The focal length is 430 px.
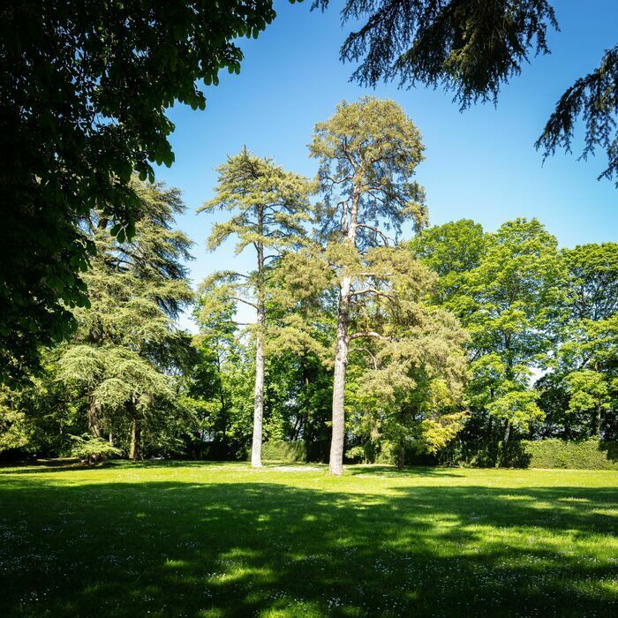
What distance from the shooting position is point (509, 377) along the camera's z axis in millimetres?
31484

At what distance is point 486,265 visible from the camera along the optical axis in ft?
106

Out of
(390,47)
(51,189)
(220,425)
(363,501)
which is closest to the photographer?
(51,189)

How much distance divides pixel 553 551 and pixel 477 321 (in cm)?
2840

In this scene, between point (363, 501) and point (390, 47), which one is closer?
point (390, 47)

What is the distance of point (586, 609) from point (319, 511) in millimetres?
6227

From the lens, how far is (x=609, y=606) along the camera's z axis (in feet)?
13.5

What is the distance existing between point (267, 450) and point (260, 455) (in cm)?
1232

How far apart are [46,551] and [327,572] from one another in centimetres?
389

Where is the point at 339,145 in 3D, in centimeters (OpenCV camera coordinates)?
(157, -843, 2205)

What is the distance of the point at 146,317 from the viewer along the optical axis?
24.3 m

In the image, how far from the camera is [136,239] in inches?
1015

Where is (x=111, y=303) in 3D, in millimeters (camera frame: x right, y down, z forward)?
(-10943, -318, 23766)

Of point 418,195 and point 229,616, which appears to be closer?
point 229,616

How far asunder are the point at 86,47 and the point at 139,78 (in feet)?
1.95

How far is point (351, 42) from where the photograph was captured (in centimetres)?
631

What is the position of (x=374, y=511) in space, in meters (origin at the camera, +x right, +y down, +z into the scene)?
(1.47, 4.54, 9.61)

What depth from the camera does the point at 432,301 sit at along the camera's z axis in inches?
1398

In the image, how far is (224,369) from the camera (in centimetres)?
3897

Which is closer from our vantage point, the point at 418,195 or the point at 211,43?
the point at 211,43

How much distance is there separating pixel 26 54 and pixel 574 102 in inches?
266

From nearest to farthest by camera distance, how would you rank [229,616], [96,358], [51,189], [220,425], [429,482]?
[229,616] < [51,189] < [429,482] < [96,358] < [220,425]

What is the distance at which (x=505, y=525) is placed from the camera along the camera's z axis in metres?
7.89
